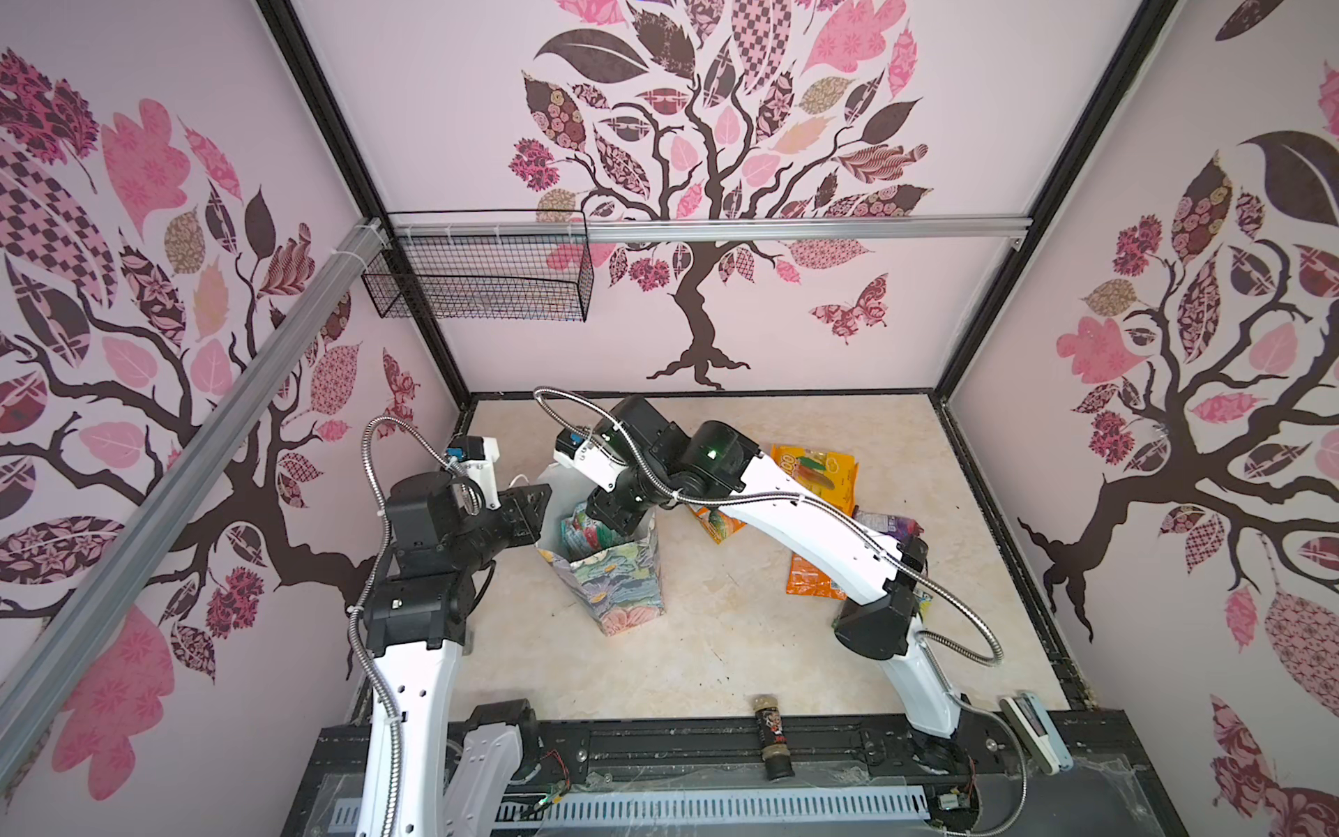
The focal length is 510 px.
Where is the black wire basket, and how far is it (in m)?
(446, 261), 0.956 m
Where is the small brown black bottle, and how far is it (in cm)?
(766, 707), 76.6 cm
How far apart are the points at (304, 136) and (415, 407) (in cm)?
48.8
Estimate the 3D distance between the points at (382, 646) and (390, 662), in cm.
1.6
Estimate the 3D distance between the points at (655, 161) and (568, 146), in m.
0.146
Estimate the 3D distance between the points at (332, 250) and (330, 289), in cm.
9.5
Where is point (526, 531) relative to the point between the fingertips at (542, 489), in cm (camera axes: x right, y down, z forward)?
0.9, 4.1, -10.2
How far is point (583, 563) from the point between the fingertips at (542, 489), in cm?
12.0
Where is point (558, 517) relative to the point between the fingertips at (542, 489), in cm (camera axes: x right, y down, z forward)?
-0.8, 5.9, 12.6
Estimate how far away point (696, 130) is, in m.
0.826
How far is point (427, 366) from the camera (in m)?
1.114
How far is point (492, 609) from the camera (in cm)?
90.8
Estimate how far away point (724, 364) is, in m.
1.218
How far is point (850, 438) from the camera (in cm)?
116.2
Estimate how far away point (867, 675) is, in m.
0.838
